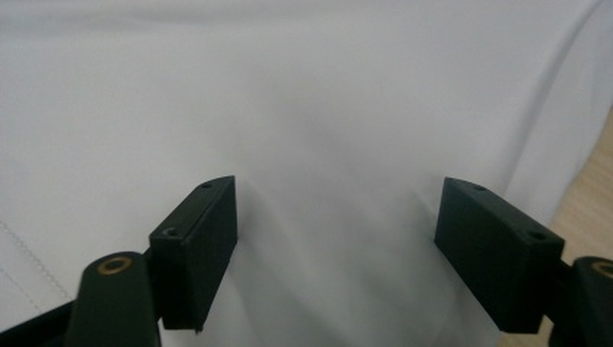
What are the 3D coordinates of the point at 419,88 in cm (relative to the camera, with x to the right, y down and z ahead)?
(5.5, -4.1, 15.1)

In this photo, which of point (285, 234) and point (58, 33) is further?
point (58, 33)

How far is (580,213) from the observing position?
0.132 m

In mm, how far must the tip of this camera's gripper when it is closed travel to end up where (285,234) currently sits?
37

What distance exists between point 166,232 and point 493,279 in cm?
8.0

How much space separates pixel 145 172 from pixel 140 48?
0.065 m

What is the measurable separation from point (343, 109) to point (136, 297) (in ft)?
0.379

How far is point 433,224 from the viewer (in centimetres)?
13.4

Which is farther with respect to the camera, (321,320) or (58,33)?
(58,33)

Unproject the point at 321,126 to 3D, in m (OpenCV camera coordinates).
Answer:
(0.007, -0.022, 0.146)

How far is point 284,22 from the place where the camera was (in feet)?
0.506

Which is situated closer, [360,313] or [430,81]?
[360,313]

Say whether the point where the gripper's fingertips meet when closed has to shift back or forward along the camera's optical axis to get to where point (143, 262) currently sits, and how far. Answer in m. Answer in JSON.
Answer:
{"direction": "back", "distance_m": 0.046}

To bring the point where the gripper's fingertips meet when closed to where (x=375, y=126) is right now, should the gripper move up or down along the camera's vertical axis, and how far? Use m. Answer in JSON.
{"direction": "up", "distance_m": 0.028}

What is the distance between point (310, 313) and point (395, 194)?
63 mm

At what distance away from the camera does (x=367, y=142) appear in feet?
0.474

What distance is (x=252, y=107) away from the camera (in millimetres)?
150

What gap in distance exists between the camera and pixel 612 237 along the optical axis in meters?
0.127

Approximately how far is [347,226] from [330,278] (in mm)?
23

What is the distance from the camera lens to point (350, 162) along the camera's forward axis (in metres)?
0.142

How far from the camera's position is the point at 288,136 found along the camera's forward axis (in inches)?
5.74

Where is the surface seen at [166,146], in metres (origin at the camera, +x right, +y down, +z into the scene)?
(-0.067, -0.013, 0.152)

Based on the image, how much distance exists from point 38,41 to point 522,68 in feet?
0.787

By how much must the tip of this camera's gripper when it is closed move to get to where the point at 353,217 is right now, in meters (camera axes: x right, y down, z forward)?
(0.012, 0.013, 0.025)

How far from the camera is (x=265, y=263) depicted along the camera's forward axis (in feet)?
0.444
